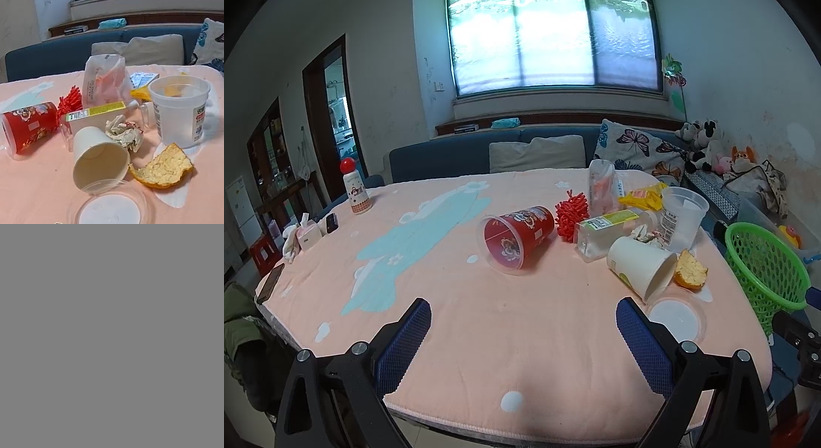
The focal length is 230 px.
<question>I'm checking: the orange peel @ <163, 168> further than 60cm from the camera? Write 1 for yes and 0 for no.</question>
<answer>0</answer>
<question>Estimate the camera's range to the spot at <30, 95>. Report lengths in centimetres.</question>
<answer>The image puts the spot at <30, 95> at a depth of 70.8cm.</answer>
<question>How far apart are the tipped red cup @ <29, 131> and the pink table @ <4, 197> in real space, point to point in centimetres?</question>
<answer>The real-world distance between the tipped red cup @ <29, 131> and the pink table @ <4, 197> is approximately 12.7cm.</answer>
